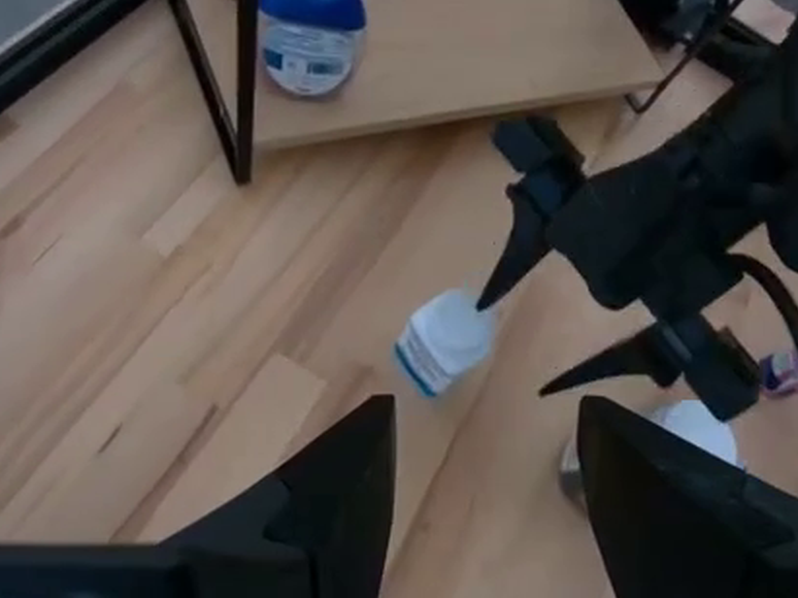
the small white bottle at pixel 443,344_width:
4.6cm
